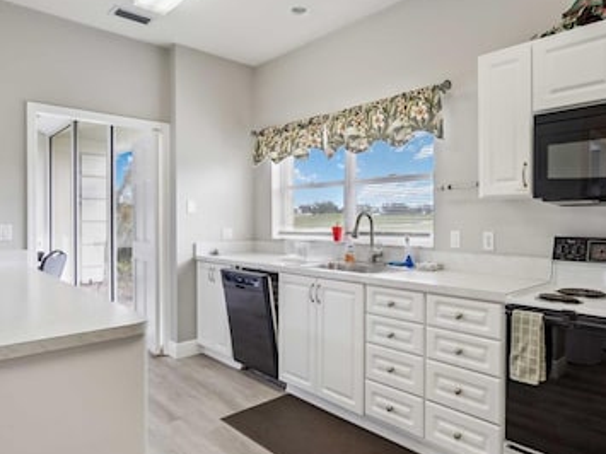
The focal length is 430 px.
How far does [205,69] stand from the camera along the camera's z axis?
14.1 ft

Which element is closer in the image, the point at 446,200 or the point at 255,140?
the point at 446,200

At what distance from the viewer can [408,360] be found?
2.30m

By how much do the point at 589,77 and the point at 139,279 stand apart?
4.27m

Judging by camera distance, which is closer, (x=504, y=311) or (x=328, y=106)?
(x=504, y=311)

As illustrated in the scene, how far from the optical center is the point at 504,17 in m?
2.45

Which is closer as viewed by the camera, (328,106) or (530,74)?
(530,74)

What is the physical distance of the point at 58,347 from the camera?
4.52 ft

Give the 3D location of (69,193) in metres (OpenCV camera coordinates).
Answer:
(-3.19, -0.48, 6.50)

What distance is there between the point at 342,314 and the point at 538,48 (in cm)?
184

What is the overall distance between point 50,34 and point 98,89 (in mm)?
493

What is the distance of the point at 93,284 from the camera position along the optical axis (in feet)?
22.1

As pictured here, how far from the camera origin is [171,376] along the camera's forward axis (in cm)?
368

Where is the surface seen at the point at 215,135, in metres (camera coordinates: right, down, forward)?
(-0.82, -0.91, 4.39)

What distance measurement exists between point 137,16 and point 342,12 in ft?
5.29

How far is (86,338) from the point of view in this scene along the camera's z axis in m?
1.41

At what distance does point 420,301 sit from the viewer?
2.24m

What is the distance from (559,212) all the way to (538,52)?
33.6 inches

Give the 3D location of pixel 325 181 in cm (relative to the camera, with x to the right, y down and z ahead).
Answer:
(23, -42, 394)

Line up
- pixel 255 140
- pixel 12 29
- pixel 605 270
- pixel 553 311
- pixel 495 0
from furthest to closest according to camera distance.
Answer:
1. pixel 255 140
2. pixel 12 29
3. pixel 495 0
4. pixel 605 270
5. pixel 553 311

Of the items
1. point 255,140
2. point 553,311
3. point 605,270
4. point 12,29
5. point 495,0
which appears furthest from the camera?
point 255,140

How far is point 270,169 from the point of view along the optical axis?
14.7 feet

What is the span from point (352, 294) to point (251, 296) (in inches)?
41.1
